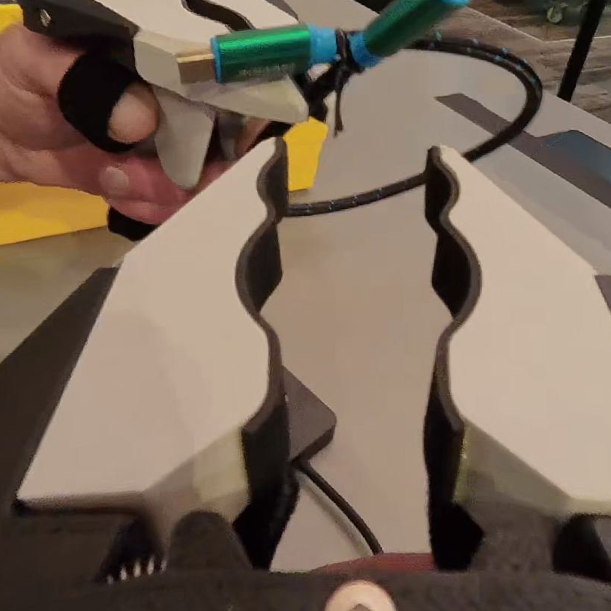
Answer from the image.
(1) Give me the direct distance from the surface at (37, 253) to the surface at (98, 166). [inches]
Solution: 7.2 in
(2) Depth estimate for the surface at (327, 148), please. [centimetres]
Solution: 58.2 cm
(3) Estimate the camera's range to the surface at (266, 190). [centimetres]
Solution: 11.5 cm
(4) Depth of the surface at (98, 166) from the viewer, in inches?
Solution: 10.6 in
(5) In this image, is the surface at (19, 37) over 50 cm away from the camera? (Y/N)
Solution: N
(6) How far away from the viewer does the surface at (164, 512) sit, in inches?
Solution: 2.7 in
